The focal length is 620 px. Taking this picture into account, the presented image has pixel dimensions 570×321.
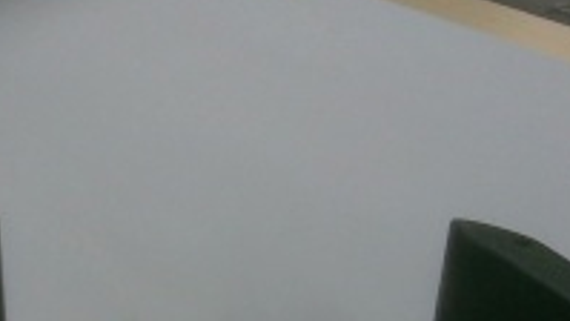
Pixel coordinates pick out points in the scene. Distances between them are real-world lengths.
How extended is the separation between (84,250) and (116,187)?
39 mm

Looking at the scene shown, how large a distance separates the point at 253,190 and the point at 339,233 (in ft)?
0.139

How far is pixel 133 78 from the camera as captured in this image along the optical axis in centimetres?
33.7

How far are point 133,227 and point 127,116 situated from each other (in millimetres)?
79

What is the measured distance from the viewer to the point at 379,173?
11.95 inches

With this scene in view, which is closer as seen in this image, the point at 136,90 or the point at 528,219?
the point at 528,219

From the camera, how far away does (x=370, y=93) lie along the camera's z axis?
35.5 centimetres

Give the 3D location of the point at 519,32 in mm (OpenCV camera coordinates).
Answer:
(151, -83, 456)

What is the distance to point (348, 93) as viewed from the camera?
352 mm

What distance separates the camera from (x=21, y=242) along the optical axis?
0.238m

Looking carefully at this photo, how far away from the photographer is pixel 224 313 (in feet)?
0.747

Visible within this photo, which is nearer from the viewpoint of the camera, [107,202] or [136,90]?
[107,202]

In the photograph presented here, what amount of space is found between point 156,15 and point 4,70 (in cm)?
10.6

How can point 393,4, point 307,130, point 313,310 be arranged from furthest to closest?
point 393,4
point 307,130
point 313,310

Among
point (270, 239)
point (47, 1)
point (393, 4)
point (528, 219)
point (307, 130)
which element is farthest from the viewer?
point (393, 4)

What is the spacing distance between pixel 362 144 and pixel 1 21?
23.2 centimetres

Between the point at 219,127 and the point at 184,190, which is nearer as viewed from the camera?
the point at 184,190

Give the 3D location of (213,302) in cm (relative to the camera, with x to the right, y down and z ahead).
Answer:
(-2.7, 5.3, 23.1)

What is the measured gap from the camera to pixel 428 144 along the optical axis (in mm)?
325

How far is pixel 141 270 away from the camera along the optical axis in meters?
0.236

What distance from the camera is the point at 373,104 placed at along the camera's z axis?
34.7cm

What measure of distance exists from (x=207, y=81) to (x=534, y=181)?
167 millimetres

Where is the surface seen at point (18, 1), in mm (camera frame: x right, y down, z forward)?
(-173, -105, 390)
